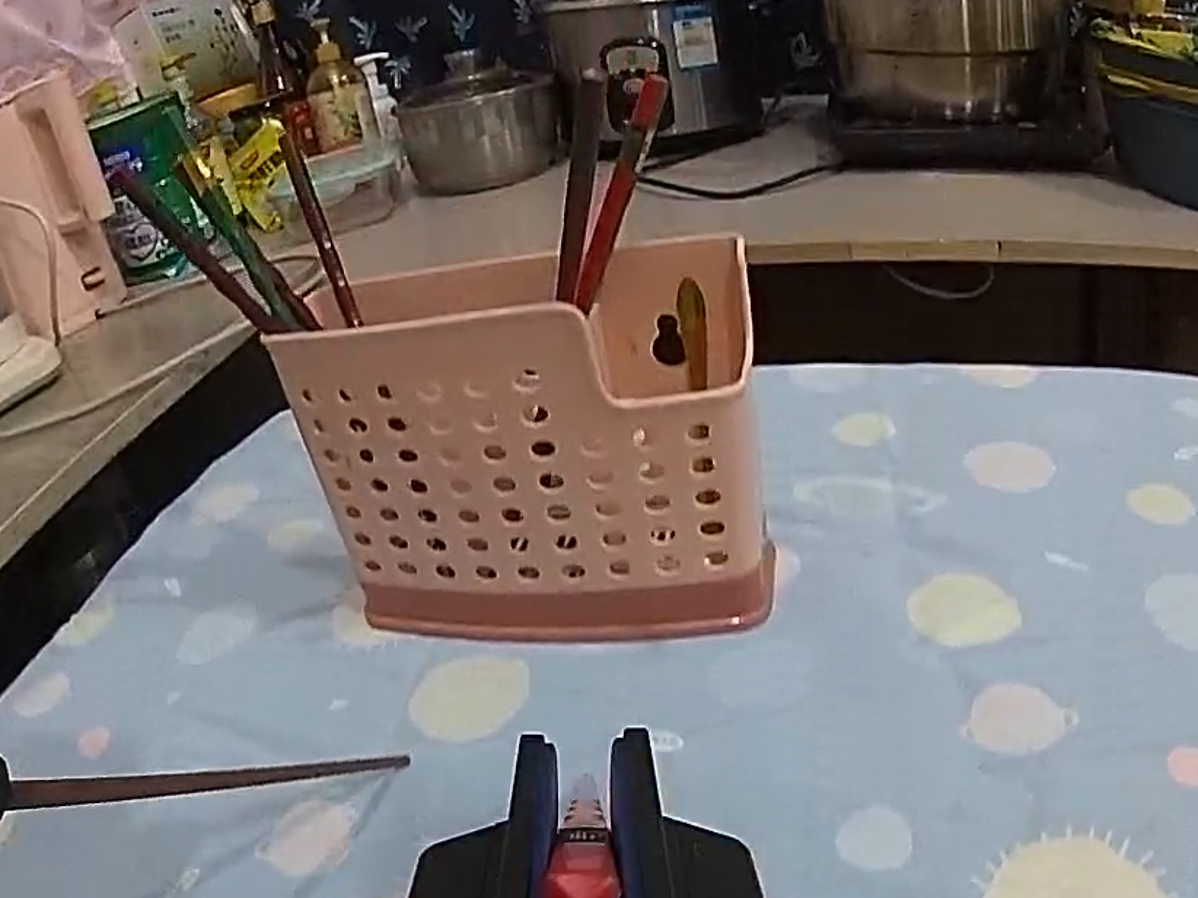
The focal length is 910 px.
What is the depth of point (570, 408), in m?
0.317
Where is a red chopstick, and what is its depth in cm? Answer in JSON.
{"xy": [650, 85], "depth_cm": 30.1}
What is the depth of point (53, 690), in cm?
41.2
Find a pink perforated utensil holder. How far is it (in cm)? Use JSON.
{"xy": [521, 467], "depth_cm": 33.6}
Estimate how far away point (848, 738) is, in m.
0.304
